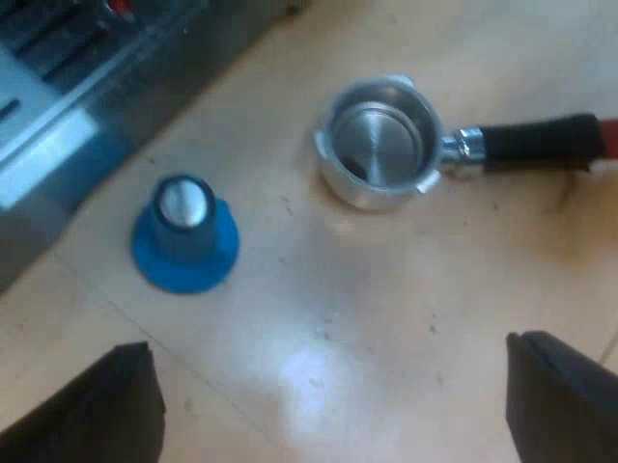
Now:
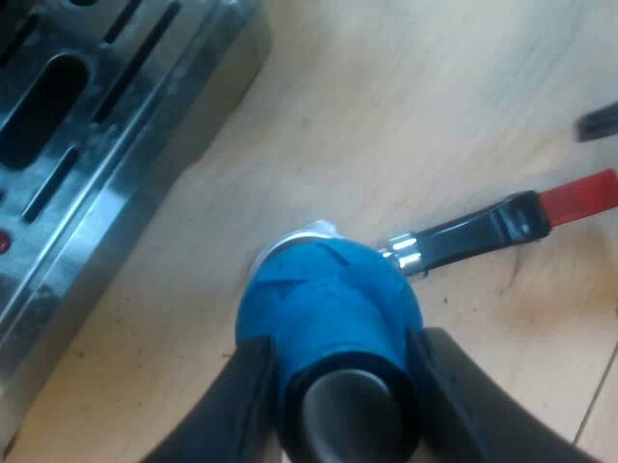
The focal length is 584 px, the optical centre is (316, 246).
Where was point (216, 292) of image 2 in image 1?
[285, 144]
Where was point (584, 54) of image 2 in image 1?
out of view
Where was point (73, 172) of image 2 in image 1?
out of view
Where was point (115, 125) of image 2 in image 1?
out of view
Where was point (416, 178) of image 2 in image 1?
[486, 94]
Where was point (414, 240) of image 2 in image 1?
[482, 134]
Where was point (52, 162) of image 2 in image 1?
out of view
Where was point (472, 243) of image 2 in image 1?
[535, 147]
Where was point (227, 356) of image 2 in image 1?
[284, 203]
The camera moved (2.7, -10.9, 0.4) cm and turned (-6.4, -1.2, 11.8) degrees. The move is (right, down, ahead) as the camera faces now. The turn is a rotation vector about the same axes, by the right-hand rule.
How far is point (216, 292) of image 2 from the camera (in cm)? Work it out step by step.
Match in image 1: (285, 144)
Lens distortion: small
Corrected for the turn = (285, 144) rotated by (6.4, 1.2, -11.8) degrees = (269, 83)
Shift in y = 83 - 292 = -209 px
Pixels from centre = 83 - 246 = -163 px
Depth = (focal length × move down - pixels from centre × move ahead) / shift = (584 × (-10.9) - (-163) × 0.4) / (-209) = (-6365.6 - (-65.2)) / (-209) = -6300.4 / (-209) = 30.1 cm
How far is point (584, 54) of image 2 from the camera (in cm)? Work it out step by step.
Match in image 1: out of view, so can't triangulate
Estimated depth ≈ 35.6 cm
